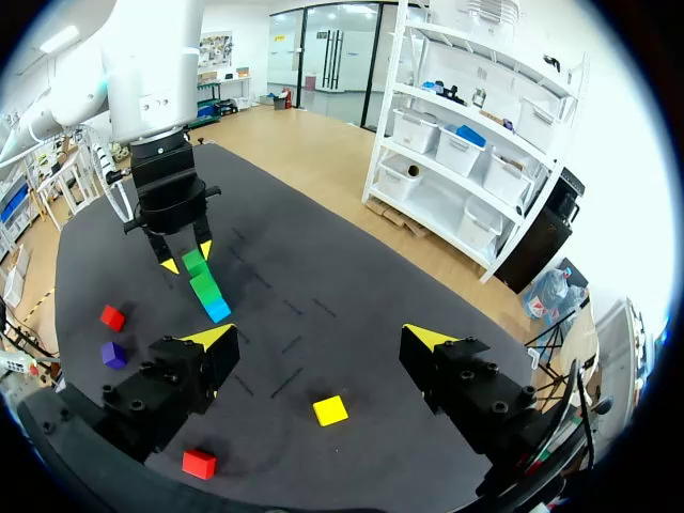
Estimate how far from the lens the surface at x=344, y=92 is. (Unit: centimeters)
~291.7 centimetres
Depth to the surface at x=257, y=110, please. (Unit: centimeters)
~351.8 centimetres
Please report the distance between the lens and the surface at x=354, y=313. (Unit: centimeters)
~32.7 centimetres
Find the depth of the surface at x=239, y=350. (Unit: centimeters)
~26.8 centimetres
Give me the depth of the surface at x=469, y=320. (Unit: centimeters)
~32.9 centimetres
